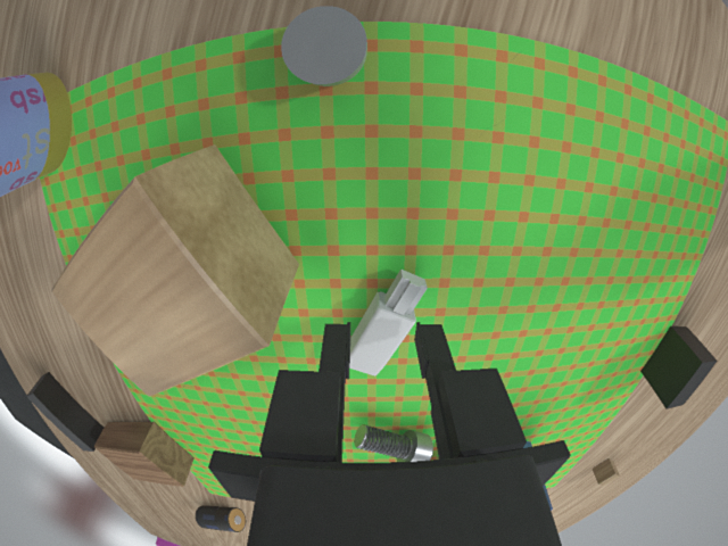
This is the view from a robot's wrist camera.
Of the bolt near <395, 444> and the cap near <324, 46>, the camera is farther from the bolt.
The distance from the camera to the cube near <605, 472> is 0.25 m.
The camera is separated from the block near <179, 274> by 0.08 m.
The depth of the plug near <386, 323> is 0.13 m.
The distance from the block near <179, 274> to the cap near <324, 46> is 0.08 m.
